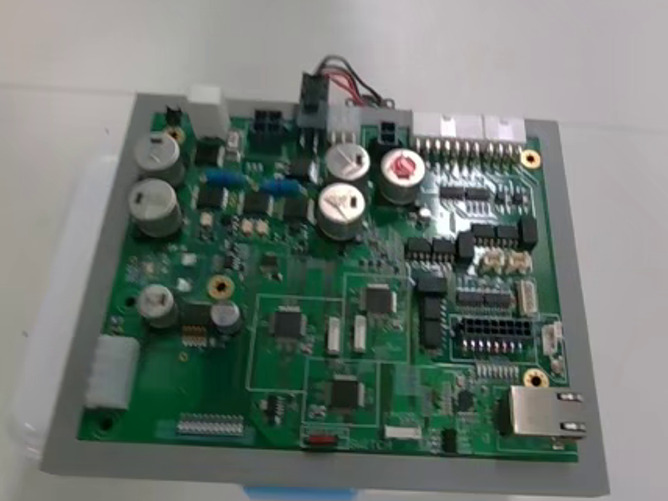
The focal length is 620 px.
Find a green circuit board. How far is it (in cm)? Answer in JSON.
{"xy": [420, 347], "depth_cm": 22.6}
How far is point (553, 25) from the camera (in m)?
0.520
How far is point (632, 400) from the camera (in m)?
0.366
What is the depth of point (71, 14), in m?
0.486
